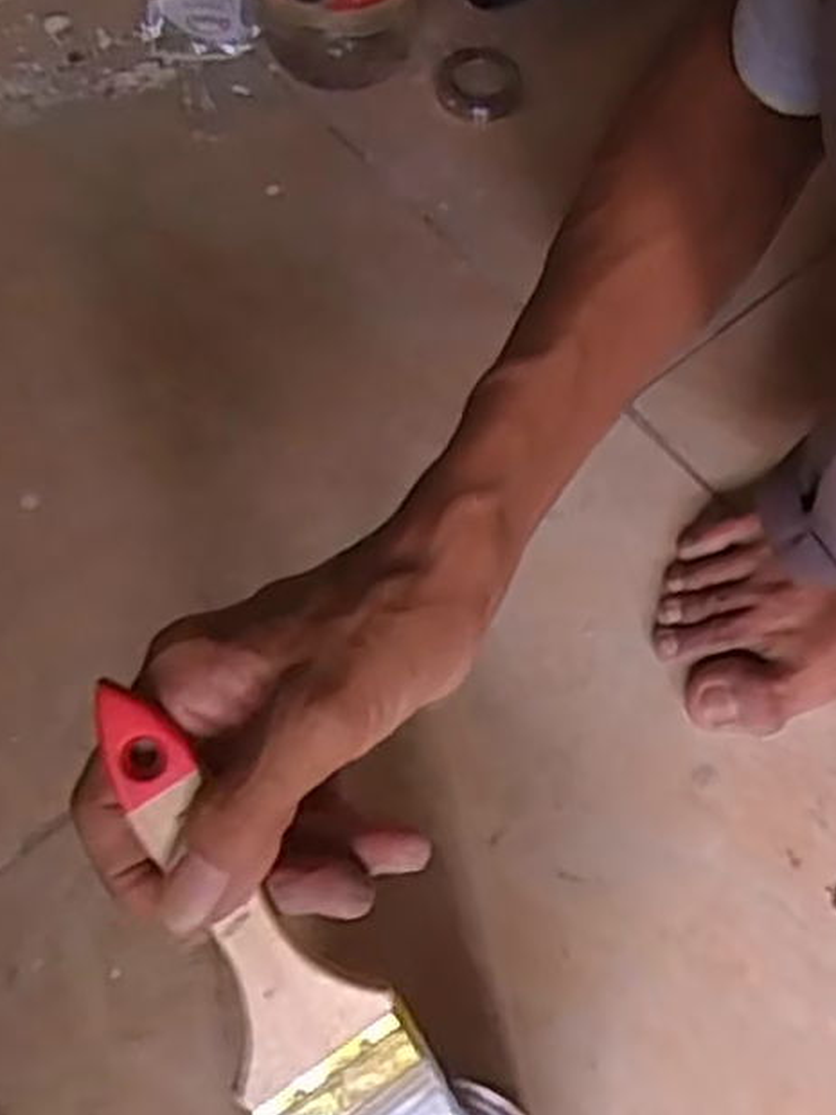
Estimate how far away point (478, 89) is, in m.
0.685
